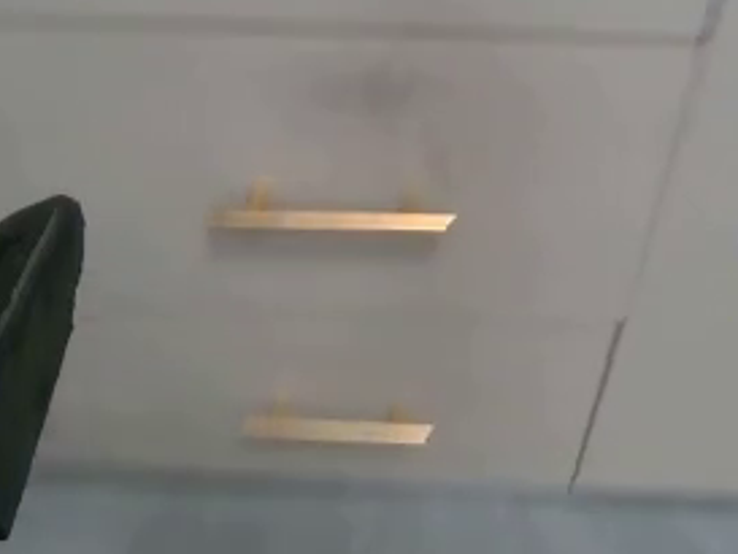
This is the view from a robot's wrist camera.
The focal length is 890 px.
(1) How far apart, point to point, are the spot at pixel (50, 133) and the spot at pixel (669, 290)?
(1) 12.4 cm
(2) 23.6 cm
(3) 44.7 cm
Solution: 3
(2) Work out how much farther the spot at pixel (112, 441) lies from the camera than the spot at pixel (669, 290) does.
(1) 18.8 cm
(2) 12.8 cm
Solution: 1
(3) How distant is the spot at pixel (717, 263) from the spot at pixel (150, 439)?
(1) 234.5 cm
(2) 142.1 cm
(3) 52.2 cm
(4) 86.1 cm
Solution: 3
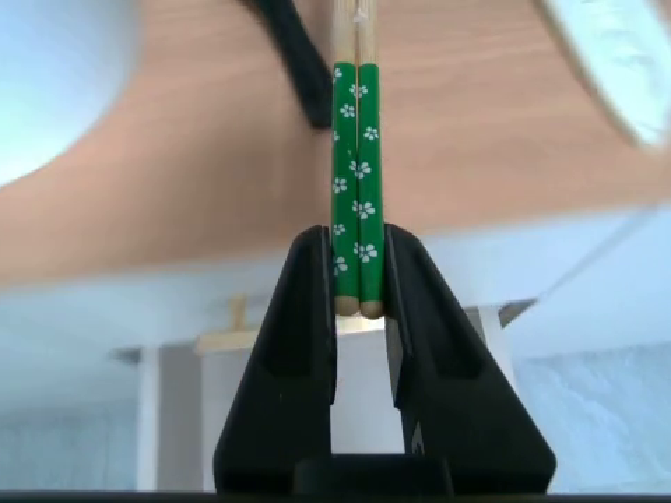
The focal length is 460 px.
(4) How far apart, point to point, are the spot at pixel (225, 192) and the spot at pixel (582, 67)?
(1) 12.0 cm
(2) 19.0 cm
(3) 7.6 cm
(4) 4.8 cm
Solution: 2
(5) Work out how much farther the spot at pixel (196, 25) lies from the camera than the spot at pixel (653, 161) does.
(1) 4.7 cm
(2) 10.1 cm
Solution: 1
(6) How distant is the spot at pixel (487, 119) from the spot at pixel (196, 25)?
(1) 17.8 cm
(2) 26.1 cm
(3) 12.1 cm
(4) 38.4 cm
Solution: 1
